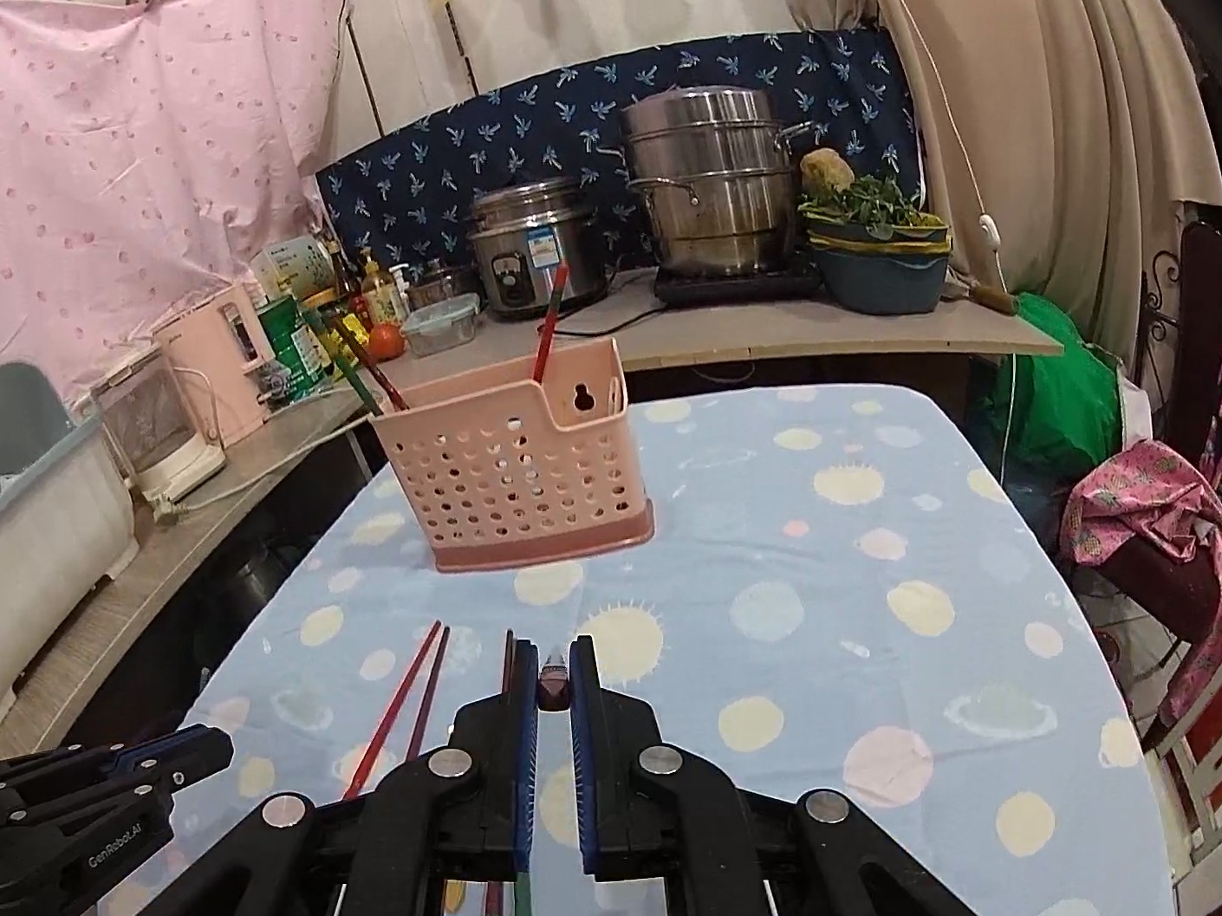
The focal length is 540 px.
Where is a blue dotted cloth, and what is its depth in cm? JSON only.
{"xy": [842, 609], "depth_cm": 29.5}
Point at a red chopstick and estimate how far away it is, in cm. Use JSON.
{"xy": [394, 707], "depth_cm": 33.5}
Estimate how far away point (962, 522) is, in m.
0.32
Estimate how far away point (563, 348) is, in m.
0.39
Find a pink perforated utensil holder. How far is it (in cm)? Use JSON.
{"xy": [515, 472], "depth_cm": 38.3}
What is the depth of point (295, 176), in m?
1.01
